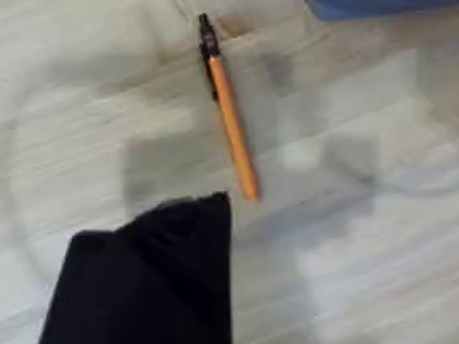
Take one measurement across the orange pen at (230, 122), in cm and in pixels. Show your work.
True size ≈ 14.3 cm
Edge pixels: (200, 16), (252, 199)
Apparent size = √((252 − 200)² + (199 − 16)²) = 190 px
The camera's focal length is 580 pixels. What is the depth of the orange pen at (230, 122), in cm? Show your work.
Distance from the camera = focal length × true size / apparent size = 580 × 14.3 / 190 = 43.7 cm
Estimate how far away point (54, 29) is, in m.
0.426
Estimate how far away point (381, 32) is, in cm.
45.6
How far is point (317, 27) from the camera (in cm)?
44.9
